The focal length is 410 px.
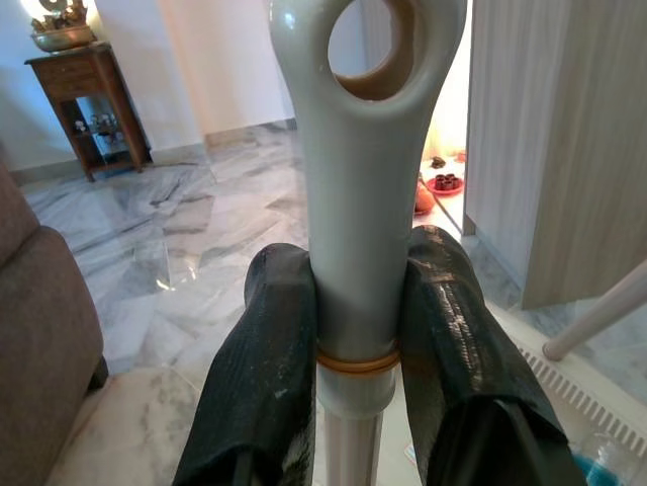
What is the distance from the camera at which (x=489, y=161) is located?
113.4 centimetres

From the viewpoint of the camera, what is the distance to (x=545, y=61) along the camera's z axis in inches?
32.39

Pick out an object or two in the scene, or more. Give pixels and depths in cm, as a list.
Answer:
- broom handle (354, 204): 7.2 cm
- sofa (41, 333): 82.8 cm

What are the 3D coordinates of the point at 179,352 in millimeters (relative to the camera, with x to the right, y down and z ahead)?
(-416, 313, 1161)

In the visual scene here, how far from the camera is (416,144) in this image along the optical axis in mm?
69

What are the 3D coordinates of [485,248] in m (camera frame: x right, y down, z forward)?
(0.518, 0.024, 1.355)

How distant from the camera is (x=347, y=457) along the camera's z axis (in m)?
0.13

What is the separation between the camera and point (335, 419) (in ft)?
0.37

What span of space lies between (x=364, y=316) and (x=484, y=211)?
1246 millimetres

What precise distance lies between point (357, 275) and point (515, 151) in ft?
3.42

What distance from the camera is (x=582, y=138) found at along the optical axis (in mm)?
866

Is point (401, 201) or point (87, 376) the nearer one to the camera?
point (401, 201)

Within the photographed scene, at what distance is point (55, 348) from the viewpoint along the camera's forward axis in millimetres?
855

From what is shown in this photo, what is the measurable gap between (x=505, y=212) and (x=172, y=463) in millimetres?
1002

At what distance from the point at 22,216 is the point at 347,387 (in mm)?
988

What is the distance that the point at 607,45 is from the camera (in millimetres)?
780

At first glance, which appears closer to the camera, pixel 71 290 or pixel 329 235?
pixel 329 235

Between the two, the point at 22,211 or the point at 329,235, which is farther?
the point at 22,211
